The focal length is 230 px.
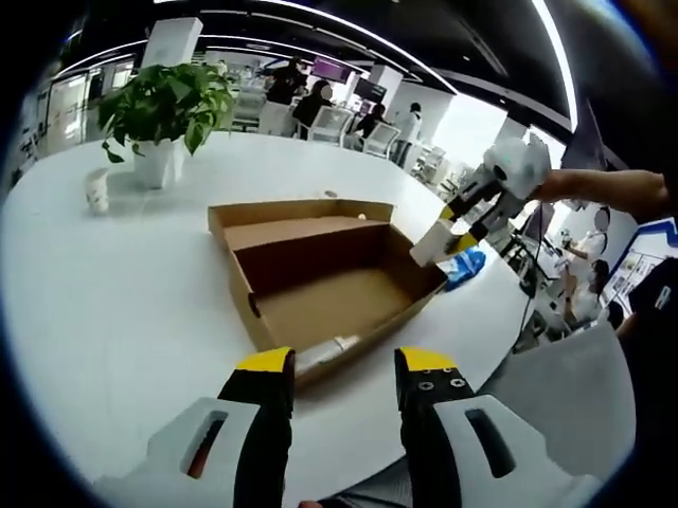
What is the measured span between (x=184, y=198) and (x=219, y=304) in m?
0.292

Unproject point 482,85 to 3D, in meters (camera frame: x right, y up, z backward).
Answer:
(2.975, 3.675, -3.188)

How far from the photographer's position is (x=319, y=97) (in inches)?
88.43

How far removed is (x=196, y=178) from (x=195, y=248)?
0.272 metres

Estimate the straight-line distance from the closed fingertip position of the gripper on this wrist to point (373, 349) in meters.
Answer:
0.201

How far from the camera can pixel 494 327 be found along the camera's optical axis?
1.414ft

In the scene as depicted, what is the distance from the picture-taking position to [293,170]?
678mm

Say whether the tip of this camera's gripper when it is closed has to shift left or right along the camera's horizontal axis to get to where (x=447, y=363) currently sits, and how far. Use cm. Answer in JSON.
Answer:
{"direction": "right", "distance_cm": 4.8}

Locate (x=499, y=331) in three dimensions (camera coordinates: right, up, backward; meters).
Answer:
(0.368, -0.192, -0.425)

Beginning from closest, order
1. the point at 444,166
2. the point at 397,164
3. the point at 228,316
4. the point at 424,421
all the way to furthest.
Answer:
the point at 424,421 < the point at 228,316 < the point at 397,164 < the point at 444,166

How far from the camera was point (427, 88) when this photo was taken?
185.52 inches

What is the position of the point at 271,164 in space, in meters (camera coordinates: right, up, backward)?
(-0.245, 0.286, -0.661)

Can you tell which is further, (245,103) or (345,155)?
(245,103)

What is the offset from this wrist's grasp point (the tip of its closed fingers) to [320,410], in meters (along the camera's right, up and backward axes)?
(-0.028, -0.131, -0.085)

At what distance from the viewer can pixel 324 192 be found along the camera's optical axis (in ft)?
2.067

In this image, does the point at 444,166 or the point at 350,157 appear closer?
the point at 350,157

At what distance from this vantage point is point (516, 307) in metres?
0.543

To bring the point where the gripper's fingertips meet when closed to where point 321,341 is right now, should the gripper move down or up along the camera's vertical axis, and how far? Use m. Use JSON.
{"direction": "down", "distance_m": 0.067}

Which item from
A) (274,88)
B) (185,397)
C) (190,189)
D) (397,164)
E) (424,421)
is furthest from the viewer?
(397,164)

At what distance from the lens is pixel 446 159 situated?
174.69 inches

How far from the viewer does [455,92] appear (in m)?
4.220

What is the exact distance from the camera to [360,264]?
1.416ft

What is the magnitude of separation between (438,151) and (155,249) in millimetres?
5266

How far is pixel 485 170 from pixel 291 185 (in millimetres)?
490

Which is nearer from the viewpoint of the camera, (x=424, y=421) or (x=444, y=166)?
(x=424, y=421)

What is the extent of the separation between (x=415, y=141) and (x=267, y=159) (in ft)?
11.716

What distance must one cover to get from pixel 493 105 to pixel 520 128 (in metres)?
0.900
